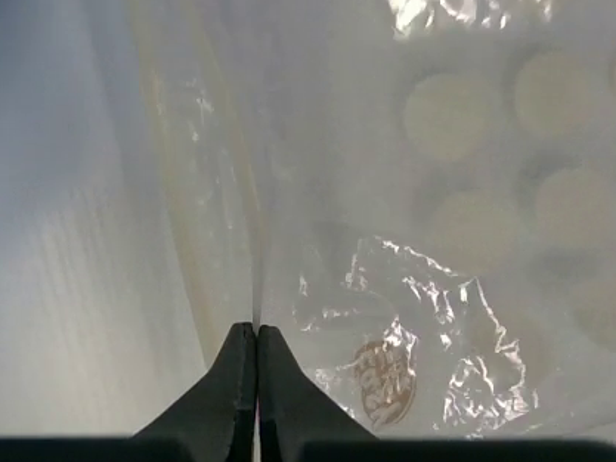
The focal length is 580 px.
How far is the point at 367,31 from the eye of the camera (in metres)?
0.22

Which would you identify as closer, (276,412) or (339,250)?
(276,412)

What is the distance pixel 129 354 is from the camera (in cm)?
23.1

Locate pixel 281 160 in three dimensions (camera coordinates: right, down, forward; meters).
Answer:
(-0.010, -0.027, 0.221)

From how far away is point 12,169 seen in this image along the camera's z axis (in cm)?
21.3

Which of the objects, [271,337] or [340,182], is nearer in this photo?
[271,337]

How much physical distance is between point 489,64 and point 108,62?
0.459 feet

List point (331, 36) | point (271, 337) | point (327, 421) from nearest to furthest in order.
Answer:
point (327, 421) → point (271, 337) → point (331, 36)

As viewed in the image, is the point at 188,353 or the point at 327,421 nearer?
the point at 327,421

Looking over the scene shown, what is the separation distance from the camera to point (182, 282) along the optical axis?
22.7 cm

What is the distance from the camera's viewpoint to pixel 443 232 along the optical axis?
230 mm

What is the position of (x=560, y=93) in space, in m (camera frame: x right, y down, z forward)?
(0.093, -0.051, 0.225)

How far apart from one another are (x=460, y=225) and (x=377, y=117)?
0.05 metres

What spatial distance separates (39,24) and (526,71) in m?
0.18

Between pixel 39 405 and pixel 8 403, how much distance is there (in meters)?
0.01

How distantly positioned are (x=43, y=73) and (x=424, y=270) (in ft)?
0.53

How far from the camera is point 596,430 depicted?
0.25m

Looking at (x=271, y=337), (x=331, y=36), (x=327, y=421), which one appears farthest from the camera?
(x=331, y=36)

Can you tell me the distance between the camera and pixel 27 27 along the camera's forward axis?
20.5 cm

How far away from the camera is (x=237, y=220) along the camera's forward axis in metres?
0.22

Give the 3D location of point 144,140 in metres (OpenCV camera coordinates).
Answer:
(-0.062, -0.034, 0.216)

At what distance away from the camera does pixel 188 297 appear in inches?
8.99

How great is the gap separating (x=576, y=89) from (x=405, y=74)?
64 millimetres
